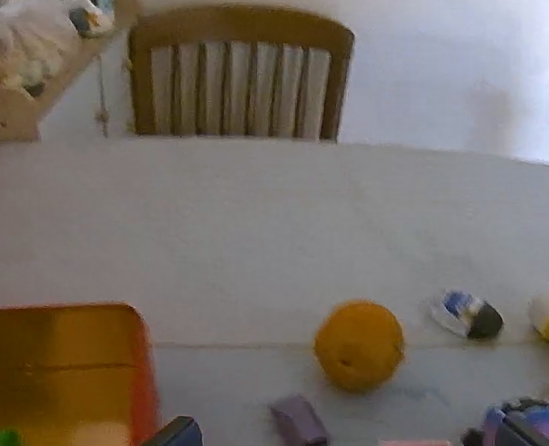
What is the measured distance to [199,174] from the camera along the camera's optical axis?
1.812 ft

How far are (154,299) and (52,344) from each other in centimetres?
10.0

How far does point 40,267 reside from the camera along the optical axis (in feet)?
1.404

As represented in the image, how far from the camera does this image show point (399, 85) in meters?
1.231

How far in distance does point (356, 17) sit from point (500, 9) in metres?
0.325

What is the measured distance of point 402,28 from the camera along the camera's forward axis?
3.796 ft

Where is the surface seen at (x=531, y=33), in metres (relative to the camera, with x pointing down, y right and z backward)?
(-0.456, 0.575, -1.147)

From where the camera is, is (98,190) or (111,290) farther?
(98,190)

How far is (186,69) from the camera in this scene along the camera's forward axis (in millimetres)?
1140

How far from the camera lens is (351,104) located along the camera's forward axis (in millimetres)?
1260

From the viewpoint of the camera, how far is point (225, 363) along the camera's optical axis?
351 millimetres

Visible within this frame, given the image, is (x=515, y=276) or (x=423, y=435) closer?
(x=423, y=435)

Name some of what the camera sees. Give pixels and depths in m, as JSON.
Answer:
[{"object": "open red tin", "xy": [142, 347], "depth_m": 0.280}]

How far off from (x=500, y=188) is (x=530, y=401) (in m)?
0.332

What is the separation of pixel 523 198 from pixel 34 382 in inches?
19.21

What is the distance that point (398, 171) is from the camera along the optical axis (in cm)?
57.2

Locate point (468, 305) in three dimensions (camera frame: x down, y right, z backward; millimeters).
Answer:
(58, 138, -380)
